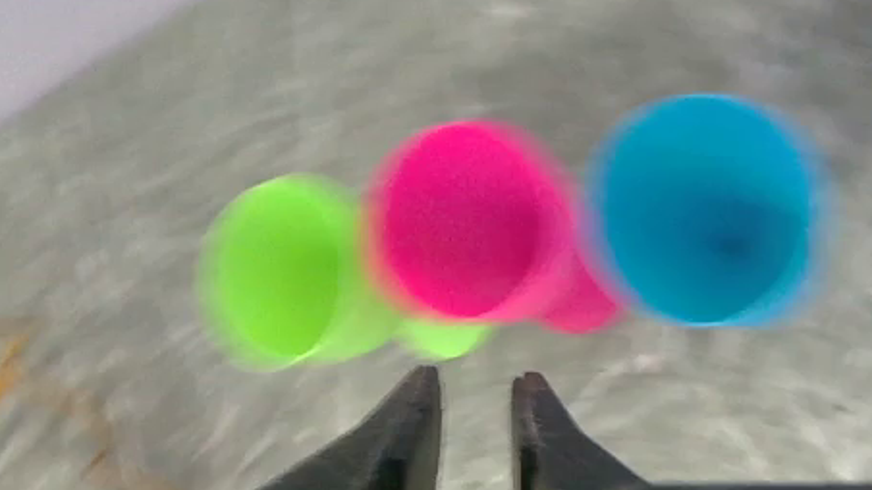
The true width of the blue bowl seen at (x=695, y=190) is 8.4 cm.
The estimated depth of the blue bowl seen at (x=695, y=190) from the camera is 30.8 cm.
